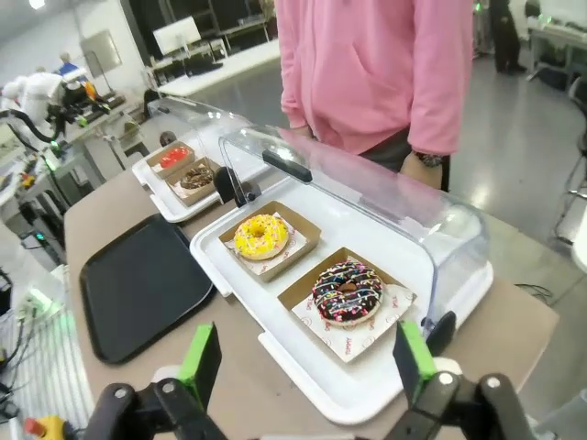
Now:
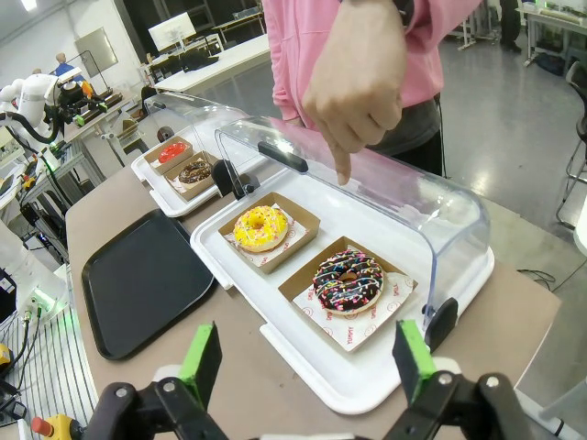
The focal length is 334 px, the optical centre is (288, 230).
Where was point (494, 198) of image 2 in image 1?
[494, 212]
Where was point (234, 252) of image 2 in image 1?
[234, 260]
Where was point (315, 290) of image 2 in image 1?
[315, 300]
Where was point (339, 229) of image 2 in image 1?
[340, 240]
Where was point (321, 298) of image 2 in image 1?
[320, 308]
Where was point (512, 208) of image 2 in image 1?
[510, 222]
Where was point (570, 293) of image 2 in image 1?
[567, 308]
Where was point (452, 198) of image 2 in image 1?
[453, 212]
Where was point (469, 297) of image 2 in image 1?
[467, 310]
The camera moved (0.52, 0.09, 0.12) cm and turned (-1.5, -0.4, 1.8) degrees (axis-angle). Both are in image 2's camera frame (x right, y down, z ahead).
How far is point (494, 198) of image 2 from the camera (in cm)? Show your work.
Match in image 1: (494, 212)
Lens distortion: too large to triangulate
Depth by eye ≈ 155.4 cm
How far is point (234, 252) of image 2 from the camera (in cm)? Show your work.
Match in image 1: (234, 260)
Lens distortion: small
Without the rotation = (234, 260) rotated by (1.5, 0.4, -1.8) degrees = (237, 253)
Disparity in x = 237 - 234 = 3 px, too small to triangulate
Depth by eye ≈ 58.2 cm
